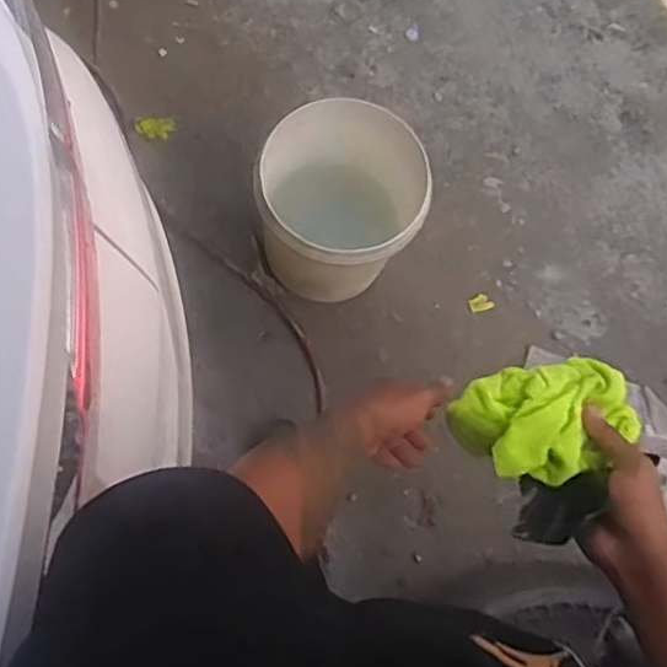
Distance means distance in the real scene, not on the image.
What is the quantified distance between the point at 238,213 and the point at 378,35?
0.621 m

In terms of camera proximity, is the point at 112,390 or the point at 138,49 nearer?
the point at 112,390

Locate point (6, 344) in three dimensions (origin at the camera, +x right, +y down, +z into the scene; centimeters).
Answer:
(-15.5, 0.6, 31.8)

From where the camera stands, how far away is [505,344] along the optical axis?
1606 millimetres

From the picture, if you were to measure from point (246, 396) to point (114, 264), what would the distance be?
2.896ft

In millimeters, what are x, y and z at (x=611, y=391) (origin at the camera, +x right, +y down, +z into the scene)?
(242, 45, 684)

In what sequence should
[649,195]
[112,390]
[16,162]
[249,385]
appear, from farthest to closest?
[649,195] > [249,385] > [112,390] > [16,162]

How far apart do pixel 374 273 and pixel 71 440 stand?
101.8 cm

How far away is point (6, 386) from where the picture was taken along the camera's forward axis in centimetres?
31.4

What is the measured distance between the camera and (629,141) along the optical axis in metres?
1.758

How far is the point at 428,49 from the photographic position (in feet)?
5.759

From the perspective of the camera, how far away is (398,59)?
5.700 ft

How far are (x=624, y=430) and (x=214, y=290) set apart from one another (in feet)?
3.340

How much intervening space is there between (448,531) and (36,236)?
50.72 inches

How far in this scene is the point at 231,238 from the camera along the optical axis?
157.6 centimetres

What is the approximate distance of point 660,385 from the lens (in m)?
1.628

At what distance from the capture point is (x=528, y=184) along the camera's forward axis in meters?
1.686

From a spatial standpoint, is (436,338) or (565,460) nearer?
(565,460)

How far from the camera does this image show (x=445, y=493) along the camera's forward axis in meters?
1.503

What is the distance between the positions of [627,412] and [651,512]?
9.1 centimetres

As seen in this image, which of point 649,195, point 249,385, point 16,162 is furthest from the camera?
point 649,195

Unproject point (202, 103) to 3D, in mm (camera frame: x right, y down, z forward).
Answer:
(-329, -576, 1662)

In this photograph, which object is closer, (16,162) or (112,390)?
(16,162)
